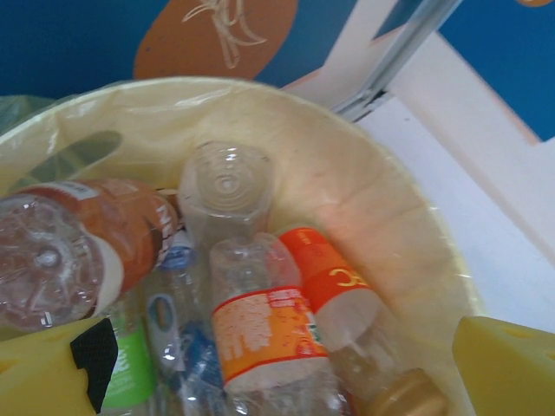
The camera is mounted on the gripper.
### Which is farther out, the spot at pixel [108, 379] or the spot at pixel [311, 194]?
The spot at pixel [311, 194].

### For this image, is the spot at pixel [535, 155] less than 16 in away from the camera?
No.

### I wonder if the spot at pixel [525, 174] is further away from the camera than the spot at pixel [273, 378].
Yes.

### What is the depth value of the spot at pixel [532, 306]? Answer in inches.
22.4 in.

